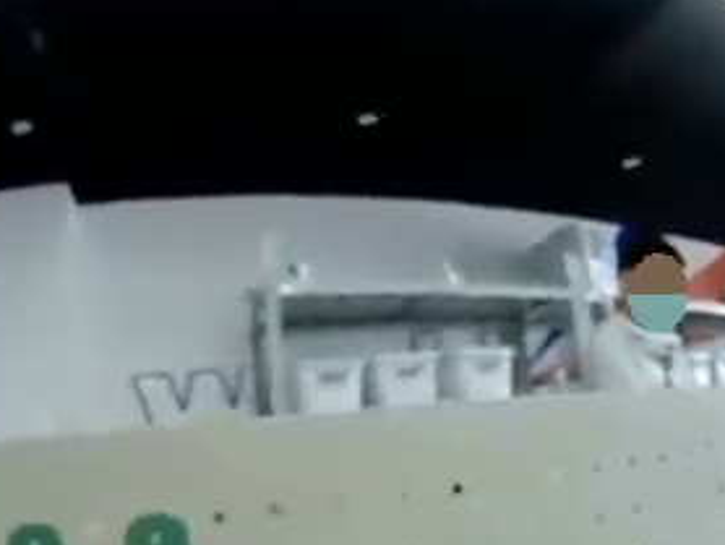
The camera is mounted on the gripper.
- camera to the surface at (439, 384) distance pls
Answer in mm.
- 2253 mm
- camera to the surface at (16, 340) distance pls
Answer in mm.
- 2219 mm
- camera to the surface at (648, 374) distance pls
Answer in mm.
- 1435 mm
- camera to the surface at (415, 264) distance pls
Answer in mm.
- 3031 mm
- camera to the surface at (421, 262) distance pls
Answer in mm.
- 3048 mm
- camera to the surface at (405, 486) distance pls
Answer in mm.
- 218 mm
